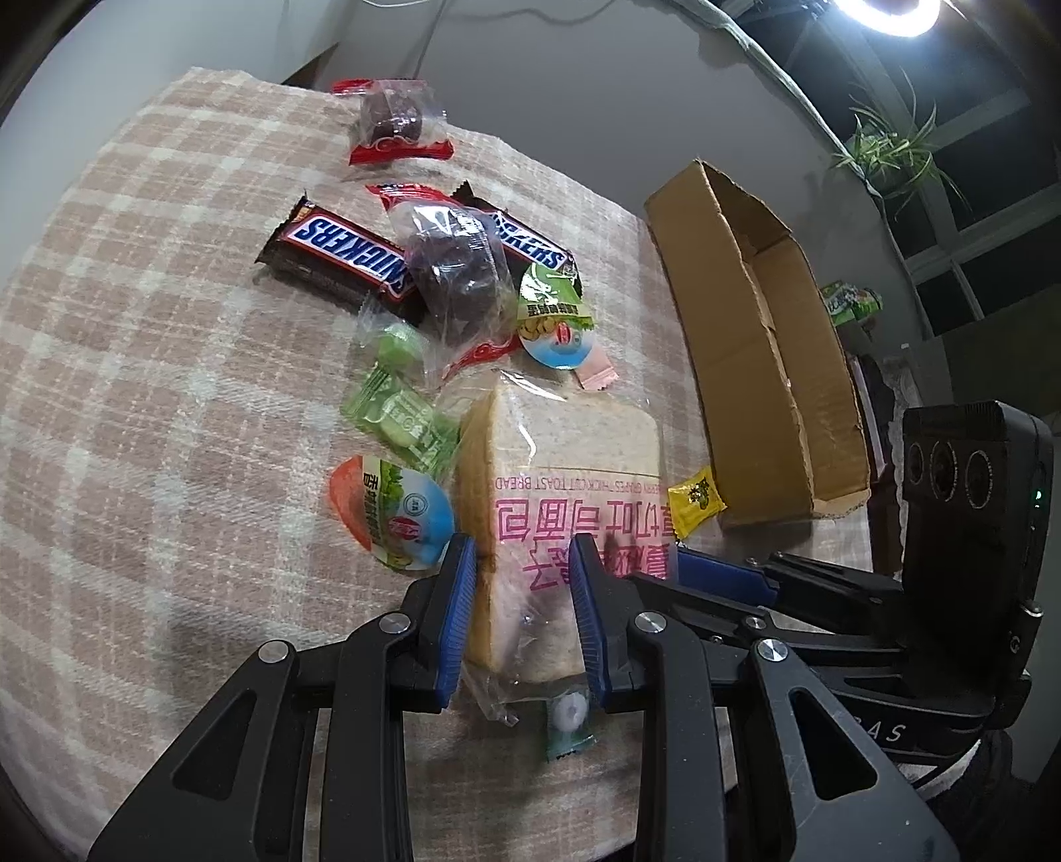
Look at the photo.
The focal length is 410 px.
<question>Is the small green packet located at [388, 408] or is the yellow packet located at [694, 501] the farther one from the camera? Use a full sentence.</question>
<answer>Of the small green packet located at [388, 408] and the yellow packet located at [694, 501], the one with the larger depth is the yellow packet.</answer>
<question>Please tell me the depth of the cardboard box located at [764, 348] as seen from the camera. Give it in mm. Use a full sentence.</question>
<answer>From the viewpoint of this photo, the cardboard box located at [764, 348] is 190 mm away.</answer>
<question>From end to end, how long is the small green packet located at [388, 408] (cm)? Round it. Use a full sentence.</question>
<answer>In the real world, the longest dimension of the small green packet located at [388, 408] is about 4 cm.</answer>
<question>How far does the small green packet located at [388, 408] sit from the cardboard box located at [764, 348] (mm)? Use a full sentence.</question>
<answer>The distance from the cardboard box located at [764, 348] to the small green packet located at [388, 408] is 190 mm.</answer>
